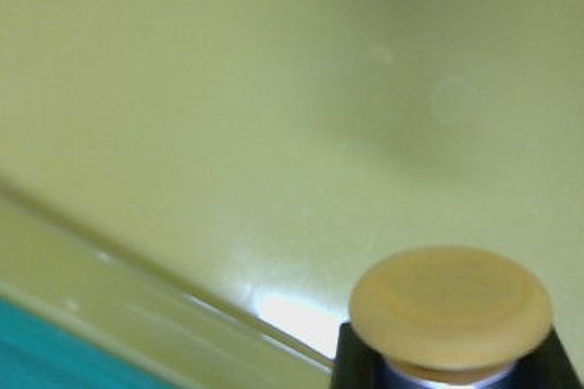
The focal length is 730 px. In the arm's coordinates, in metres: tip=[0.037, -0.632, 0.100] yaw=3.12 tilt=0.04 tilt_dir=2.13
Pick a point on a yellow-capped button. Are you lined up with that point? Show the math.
Yellow-capped button: pixel (438, 308)
Where the gripper would land: (444, 366)
Offset right in the picture ≈ -0.002 m
Offset up in the picture ≈ 0.021 m
Picture right, in the arm's axes = (cos(yaw), sin(yaw)) = (cos(3.12), sin(3.12)) = (-1.000, 0.022)
Picture up, in the arm's axes = (-sin(yaw), cos(yaw)) = (-0.022, -1.000)
Move = offset right · picture right + offset up · picture up = -0.002 · (-1.000, 0.022) + 0.021 · (-0.022, -1.000) = (0.002, -0.021) m
Target = tip + move = (0.037, -0.632) + (0.002, -0.021) = (0.039, -0.653) m
Distance to move = √(0.002² + (-0.021)²) = 0.021 m
Lined up (within 0.02 m)? 0.021 ≥ 0.02, so no
